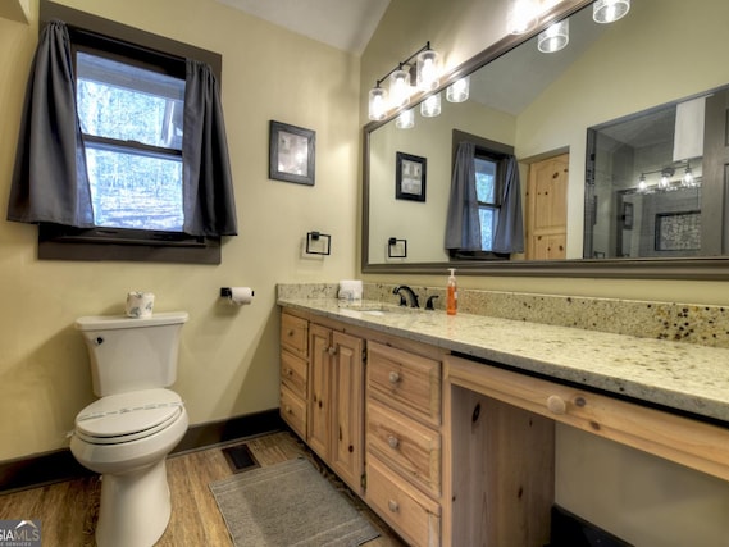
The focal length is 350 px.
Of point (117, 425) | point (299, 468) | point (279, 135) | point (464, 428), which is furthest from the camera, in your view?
point (279, 135)

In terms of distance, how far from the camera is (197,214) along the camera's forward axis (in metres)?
1.91

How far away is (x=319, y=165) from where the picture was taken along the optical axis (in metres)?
2.37

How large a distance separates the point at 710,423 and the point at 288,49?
2579 mm

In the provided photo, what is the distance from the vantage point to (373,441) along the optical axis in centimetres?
136

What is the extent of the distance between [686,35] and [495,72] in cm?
71

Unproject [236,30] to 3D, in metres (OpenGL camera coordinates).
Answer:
(-0.75, 1.43, -2.08)

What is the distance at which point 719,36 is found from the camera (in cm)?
96

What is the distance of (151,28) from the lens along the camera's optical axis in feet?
6.10

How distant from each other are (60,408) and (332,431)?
51.6 inches

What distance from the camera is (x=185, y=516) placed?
57.5 inches

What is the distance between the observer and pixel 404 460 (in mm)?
1206

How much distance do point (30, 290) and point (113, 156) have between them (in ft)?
2.42

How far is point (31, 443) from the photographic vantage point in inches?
65.6

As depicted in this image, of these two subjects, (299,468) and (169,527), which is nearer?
(169,527)

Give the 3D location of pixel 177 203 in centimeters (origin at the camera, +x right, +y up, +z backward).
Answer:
(-102, 39, -195)

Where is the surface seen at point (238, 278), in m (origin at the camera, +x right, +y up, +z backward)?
(-0.74, -0.03, -2.10)

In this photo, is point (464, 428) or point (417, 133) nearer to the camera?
point (464, 428)

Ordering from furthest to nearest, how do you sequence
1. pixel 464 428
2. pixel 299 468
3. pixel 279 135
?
pixel 279 135, pixel 299 468, pixel 464 428

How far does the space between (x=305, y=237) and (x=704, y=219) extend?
74.6 inches

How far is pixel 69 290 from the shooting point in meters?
1.71

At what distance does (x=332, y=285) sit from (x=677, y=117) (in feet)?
6.15
